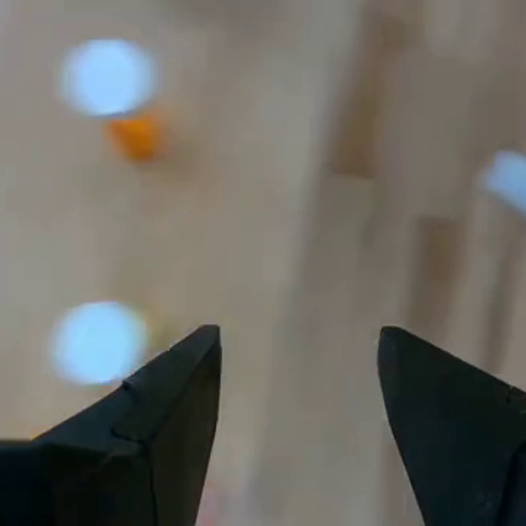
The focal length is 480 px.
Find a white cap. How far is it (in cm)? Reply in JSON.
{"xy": [108, 72], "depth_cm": 15.8}
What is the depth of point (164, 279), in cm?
21.2
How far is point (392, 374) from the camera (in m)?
0.096
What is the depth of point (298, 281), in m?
0.370
